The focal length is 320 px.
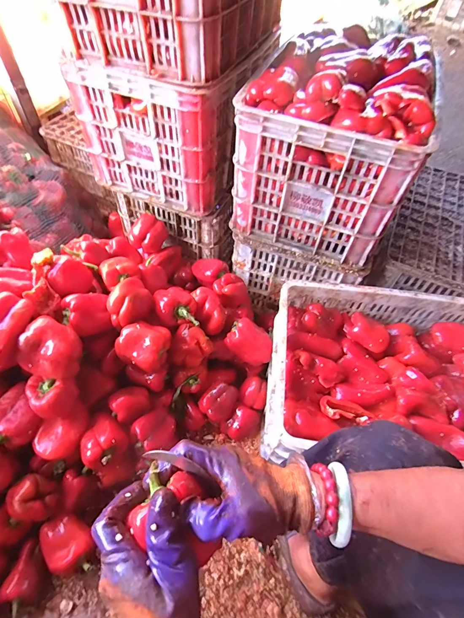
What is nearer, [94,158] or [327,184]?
[327,184]

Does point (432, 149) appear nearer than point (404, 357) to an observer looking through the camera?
Yes

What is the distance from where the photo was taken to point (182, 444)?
0.321 m

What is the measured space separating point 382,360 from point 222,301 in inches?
15.36

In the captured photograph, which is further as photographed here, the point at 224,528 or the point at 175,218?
the point at 175,218

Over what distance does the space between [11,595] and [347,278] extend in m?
0.898

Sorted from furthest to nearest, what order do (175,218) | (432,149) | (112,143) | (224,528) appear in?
(175,218)
(112,143)
(432,149)
(224,528)

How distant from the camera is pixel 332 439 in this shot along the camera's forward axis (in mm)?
463

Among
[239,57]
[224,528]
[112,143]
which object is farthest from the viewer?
[112,143]

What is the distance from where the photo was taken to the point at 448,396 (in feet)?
2.052

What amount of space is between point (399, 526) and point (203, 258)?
0.782 m

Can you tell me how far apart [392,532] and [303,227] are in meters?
0.585

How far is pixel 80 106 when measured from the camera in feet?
2.332

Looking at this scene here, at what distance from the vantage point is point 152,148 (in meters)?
0.730

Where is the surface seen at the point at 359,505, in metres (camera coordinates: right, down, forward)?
(0.118, 0.183, 0.300)

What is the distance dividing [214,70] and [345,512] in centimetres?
70.2

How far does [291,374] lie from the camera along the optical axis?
0.643m

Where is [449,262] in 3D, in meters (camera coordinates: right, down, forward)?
(0.537, -0.114, 0.798)

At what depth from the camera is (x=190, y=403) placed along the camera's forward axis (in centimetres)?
78.2

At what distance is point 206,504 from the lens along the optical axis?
0.281 m

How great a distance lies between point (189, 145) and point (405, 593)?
78.2 cm

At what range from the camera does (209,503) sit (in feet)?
0.925

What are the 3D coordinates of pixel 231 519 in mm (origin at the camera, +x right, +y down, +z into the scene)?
(0, 175, 267)
